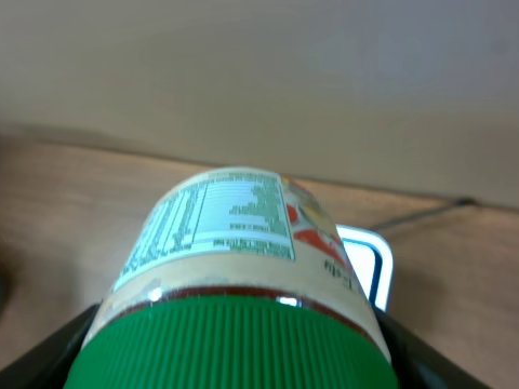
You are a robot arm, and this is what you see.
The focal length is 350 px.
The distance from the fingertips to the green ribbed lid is 0.04 m.
